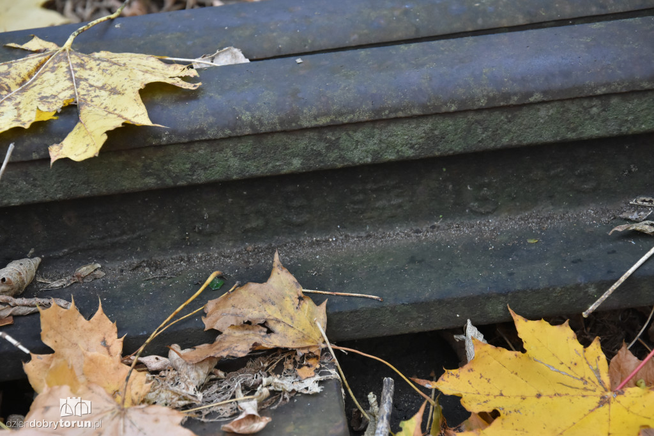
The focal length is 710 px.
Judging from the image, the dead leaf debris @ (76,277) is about 4 cm long.
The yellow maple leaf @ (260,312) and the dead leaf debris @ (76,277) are 13 cm apart.
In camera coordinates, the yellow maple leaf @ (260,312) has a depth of 41 cm.
